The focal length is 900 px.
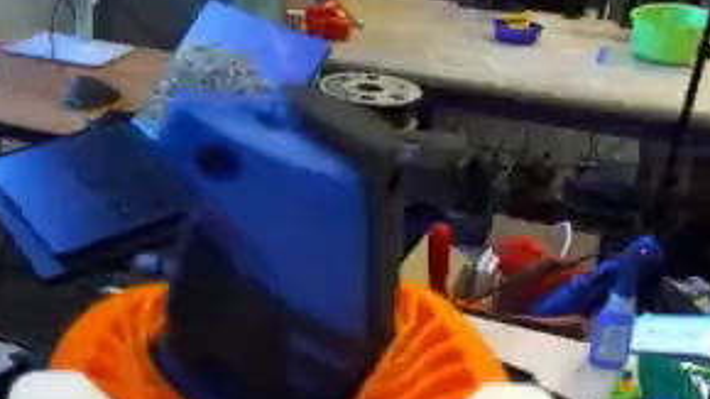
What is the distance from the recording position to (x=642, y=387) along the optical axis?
0.792 meters

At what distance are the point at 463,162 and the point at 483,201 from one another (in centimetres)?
13.7

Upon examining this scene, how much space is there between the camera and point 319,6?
234.2 centimetres

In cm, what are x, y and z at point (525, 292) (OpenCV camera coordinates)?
(20.3, 11.3, 111.0)

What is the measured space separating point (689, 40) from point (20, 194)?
5.595 ft

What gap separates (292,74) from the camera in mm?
1139

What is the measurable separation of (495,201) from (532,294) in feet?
5.807

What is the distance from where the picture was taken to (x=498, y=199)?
9.370 ft

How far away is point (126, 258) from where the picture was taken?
0.994 meters

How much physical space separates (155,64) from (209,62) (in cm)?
73.1

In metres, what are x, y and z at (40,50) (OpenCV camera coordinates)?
(-0.713, -0.340, 1.980)

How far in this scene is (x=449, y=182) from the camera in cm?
277.6

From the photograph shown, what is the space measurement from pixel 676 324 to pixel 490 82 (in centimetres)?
115.7

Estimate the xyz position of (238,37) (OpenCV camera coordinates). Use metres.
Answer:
(-0.162, -0.223, 1.235)

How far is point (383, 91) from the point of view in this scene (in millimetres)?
1712

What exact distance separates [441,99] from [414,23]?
508mm

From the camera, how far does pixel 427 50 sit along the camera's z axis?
2.234m

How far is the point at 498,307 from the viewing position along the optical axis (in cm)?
110.4
